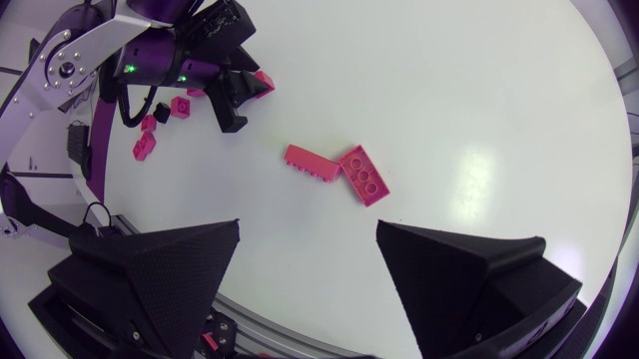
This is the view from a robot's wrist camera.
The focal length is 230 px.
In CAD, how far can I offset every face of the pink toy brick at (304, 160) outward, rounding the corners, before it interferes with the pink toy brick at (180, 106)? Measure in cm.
21.3 cm.
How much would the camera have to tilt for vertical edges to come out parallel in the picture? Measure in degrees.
75 deg.
